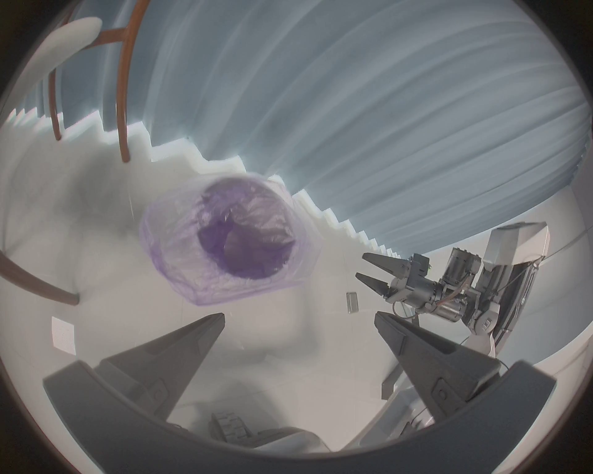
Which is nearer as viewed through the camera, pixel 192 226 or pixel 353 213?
pixel 192 226

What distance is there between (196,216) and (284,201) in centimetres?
17.8

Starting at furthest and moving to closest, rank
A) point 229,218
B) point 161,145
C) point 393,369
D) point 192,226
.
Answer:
point 393,369, point 161,145, point 229,218, point 192,226

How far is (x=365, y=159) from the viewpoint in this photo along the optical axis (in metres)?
0.57

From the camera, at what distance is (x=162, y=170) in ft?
1.31

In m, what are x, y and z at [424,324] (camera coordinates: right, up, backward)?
(1.490, -0.998, -1.397)

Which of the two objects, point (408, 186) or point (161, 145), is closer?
point (161, 145)

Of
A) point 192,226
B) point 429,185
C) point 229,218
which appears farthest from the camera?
point 429,185

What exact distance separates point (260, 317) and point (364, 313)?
0.70m

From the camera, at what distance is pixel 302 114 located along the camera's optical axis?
0.38m

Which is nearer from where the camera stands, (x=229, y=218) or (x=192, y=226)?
(x=192, y=226)

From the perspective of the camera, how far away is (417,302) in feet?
0.73

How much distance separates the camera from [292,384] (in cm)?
42.0

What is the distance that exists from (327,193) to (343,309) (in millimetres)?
584

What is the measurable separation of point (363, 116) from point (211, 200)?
522mm

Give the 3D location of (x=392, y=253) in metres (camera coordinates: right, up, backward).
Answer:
(0.993, -0.154, -1.491)

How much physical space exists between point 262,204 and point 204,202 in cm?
11.4

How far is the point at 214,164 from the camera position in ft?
1.78

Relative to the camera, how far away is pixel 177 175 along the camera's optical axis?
0.43 meters

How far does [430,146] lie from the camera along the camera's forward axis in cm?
43.7

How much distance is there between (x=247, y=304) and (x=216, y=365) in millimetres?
198

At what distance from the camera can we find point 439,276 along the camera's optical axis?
1.37 m

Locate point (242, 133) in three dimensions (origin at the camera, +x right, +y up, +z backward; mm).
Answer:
(-175, 343, -449)
